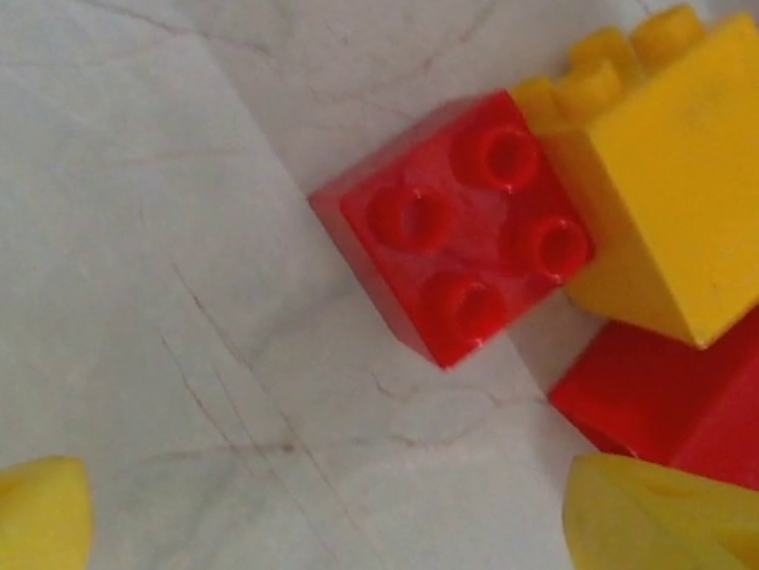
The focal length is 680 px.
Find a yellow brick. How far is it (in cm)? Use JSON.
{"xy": [685, 173], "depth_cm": 9.6}
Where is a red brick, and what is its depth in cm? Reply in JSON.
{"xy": [456, 234], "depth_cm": 10.0}
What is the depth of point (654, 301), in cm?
10.2
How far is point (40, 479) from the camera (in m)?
0.08
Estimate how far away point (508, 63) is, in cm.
12.1
